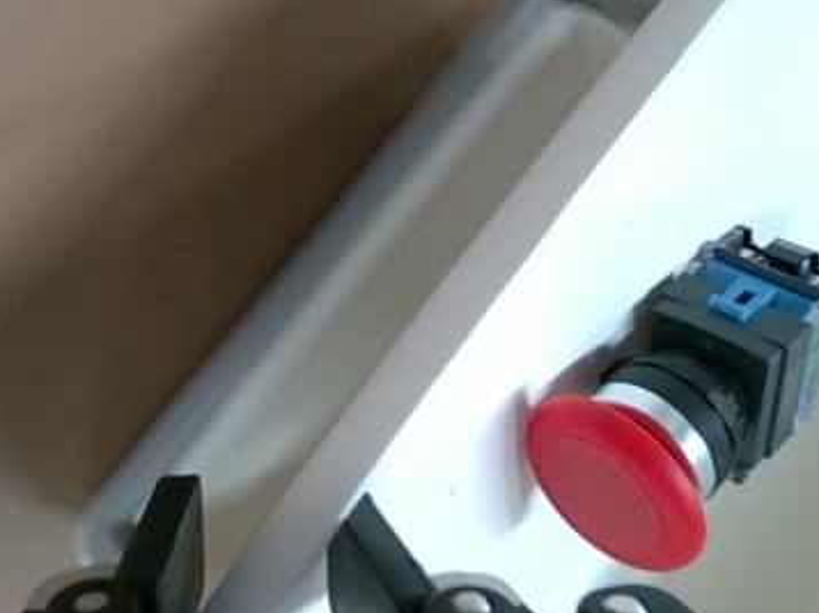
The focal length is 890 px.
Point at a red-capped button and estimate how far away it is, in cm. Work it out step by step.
Pixel: (609, 464)
Edge pixels: (544, 403), (696, 556)
Size in the image = √((696 - 544)² + (556 - 403)²) = 216 px
Physical size ≈ 4.6 cm
Distance from the camera = focal length · physical size / size in the image = 890 · 4.6 / 216 = 19.0 cm
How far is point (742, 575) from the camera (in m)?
0.29
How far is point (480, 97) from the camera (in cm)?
35.1
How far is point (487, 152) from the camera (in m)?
0.36
